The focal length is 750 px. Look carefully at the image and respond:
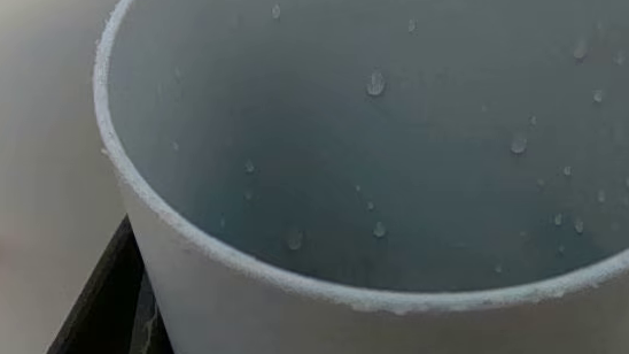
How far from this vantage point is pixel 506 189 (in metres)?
0.14

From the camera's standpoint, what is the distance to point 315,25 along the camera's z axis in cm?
12.6

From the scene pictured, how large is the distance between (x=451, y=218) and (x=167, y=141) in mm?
60

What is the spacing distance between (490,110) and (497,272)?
32 mm

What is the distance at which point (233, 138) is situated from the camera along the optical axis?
0.13 meters

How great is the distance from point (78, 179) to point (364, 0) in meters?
0.06

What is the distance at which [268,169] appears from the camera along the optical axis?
13.5cm

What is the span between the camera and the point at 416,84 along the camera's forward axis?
0.13 m

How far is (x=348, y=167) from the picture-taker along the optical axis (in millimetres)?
142

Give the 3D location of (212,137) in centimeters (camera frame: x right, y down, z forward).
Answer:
(-1.6, -0.6, 12.2)

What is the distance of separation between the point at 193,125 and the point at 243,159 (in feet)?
0.05

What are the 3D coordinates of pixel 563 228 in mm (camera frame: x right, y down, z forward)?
(42, 9, 127)

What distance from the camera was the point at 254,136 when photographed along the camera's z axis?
130mm

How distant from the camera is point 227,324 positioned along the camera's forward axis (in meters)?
0.08

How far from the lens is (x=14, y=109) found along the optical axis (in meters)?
0.13

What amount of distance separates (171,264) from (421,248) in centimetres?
7.9

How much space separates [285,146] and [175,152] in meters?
0.03

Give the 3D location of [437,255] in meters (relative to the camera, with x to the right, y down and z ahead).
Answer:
(0.024, 0.016, 0.147)
